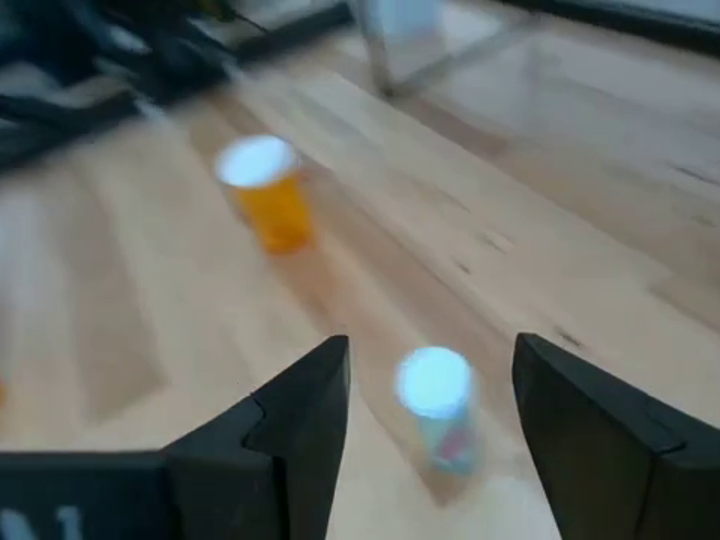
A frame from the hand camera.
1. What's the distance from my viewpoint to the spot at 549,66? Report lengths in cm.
44.2 centimeters from the camera.
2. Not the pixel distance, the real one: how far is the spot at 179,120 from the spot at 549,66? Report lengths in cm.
Somewhere around 38.9 centimeters.
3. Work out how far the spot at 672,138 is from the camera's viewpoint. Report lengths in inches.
I'd say 13.0 inches.
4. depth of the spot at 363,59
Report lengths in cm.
Looks like 55.0 centimeters.
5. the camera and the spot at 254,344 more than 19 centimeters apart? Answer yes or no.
Yes.
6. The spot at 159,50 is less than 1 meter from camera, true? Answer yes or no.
Yes.
